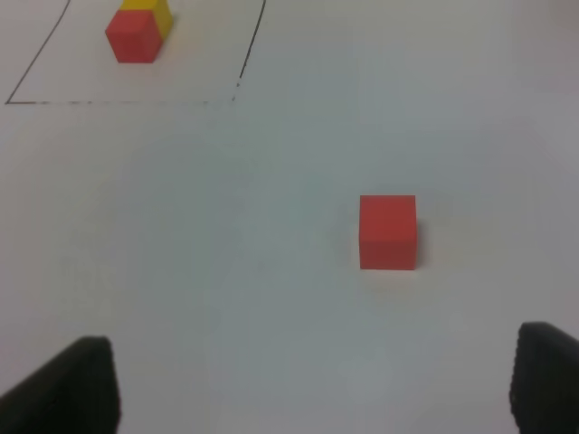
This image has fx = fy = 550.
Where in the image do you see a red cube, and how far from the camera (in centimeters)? <387, 233>, 38.4 cm
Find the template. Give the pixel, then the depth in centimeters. <194, 68>, 59.0 cm
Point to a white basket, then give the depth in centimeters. I don't see any white basket in this image.
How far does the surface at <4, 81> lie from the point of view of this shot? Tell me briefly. The surface at <4, 81> has a depth from the camera of 60.9 cm.
